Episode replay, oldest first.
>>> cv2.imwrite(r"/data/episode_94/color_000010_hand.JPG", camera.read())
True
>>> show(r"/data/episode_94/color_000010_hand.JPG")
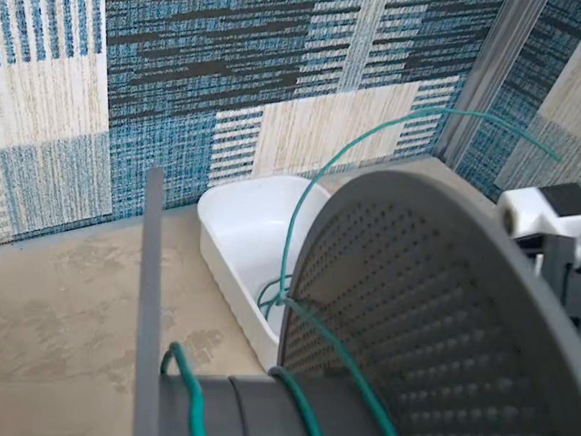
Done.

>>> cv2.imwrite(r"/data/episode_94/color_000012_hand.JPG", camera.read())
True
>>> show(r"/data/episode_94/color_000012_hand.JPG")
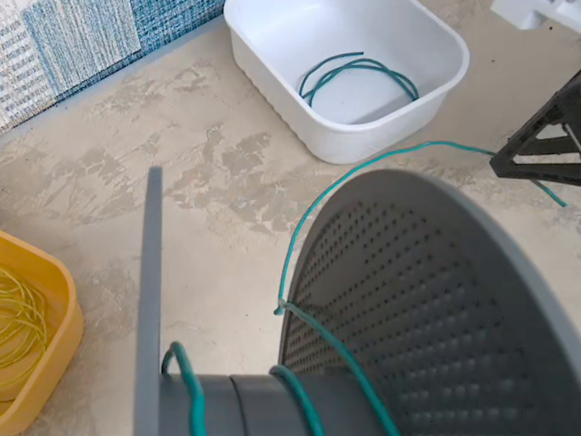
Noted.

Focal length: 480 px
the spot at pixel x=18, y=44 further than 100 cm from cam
no
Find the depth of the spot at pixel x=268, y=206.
51.4 cm
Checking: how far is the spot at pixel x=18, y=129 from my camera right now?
56.1 cm
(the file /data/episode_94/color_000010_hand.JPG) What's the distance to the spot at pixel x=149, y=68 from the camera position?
54.2 cm
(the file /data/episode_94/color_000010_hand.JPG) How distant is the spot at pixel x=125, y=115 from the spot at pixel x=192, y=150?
10.7 cm
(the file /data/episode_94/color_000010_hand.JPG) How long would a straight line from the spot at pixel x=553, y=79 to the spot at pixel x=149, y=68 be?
54.5 cm
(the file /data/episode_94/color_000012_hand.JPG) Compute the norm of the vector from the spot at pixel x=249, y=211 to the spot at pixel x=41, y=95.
32.2 cm
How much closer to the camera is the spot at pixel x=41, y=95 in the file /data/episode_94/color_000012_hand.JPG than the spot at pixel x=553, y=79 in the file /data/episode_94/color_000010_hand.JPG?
20.0 cm
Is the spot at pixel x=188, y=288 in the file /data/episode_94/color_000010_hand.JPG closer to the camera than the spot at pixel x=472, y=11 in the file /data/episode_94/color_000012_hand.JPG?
yes
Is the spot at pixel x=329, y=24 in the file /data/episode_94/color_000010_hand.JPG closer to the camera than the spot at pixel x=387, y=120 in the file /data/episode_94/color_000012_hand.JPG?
no
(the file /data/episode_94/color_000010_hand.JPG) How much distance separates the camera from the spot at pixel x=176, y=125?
60.3 cm
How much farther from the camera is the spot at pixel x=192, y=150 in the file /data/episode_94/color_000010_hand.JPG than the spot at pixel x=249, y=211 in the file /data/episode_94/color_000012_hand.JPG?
12.6 cm
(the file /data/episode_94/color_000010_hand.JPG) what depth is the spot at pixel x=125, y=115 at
55.5 cm
